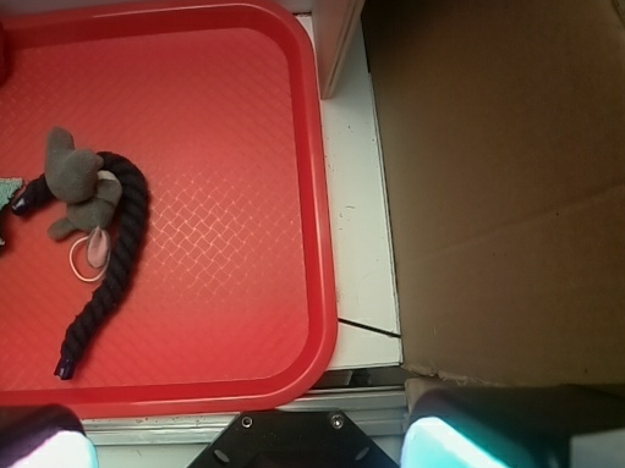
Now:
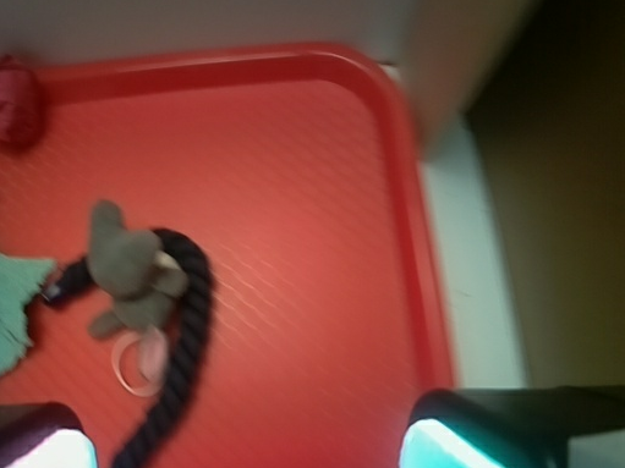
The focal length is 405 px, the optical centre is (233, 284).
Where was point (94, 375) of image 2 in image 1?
[54, 270]
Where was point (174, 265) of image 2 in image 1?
[112, 178]
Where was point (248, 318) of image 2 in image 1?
[176, 224]
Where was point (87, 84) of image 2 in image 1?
[46, 31]
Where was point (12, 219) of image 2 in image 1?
out of view
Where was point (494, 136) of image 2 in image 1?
[378, 75]
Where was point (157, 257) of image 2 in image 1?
[100, 171]
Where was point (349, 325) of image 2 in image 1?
[256, 230]
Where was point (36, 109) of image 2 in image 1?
[3, 53]
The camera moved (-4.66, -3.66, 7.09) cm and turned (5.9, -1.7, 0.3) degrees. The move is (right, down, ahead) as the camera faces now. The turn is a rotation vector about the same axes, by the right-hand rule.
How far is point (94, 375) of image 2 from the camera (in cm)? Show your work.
In image 1: (54, 270)
Lens distortion: small
Without the rotation = (54, 270) rotated by (-5.9, 1.7, -0.3) degrees = (68, 313)
Disparity in y = 313 - 375 = -62 px
Pixels from centre = 313 - 284 = 29 px
Depth = (focal length * move down - pixels from centre * move ahead) / disparity = (405 * (-3.66) - 29 * 7.09) / (-62) = (-1482.3 - 205.61) / (-62) = -1687.91 / (-62) = 27.2 cm
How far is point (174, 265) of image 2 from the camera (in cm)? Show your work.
In image 1: (112, 178)
Lens distortion: small
Without the rotation = (112, 178) rotated by (-5.9, 1.7, -0.3) degrees = (127, 223)
Disparity in x = 127 - 174 = -47 px
Pixels from centre = 127 - 233 = -106 px
Depth = (focal length * move right - pixels from centre * move ahead) / disparity = (405 * (-4.66) - (-106) * 7.09) / (-47) = (-1887.3 - (-751.54)) / (-47) = -1135.76 / (-47) = 24.2 cm
